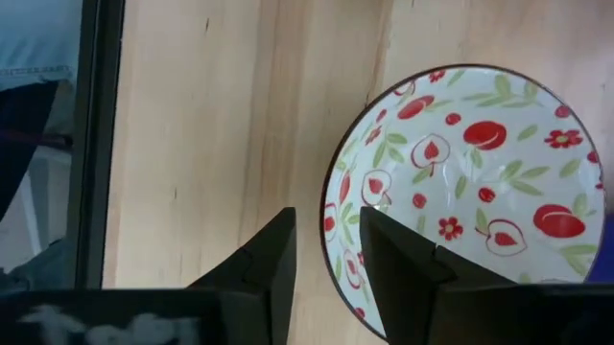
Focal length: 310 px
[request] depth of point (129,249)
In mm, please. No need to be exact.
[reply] 168
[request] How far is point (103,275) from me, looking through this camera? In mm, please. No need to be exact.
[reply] 166
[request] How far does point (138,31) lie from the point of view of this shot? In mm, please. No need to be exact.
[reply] 162
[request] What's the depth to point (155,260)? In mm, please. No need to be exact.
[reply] 169
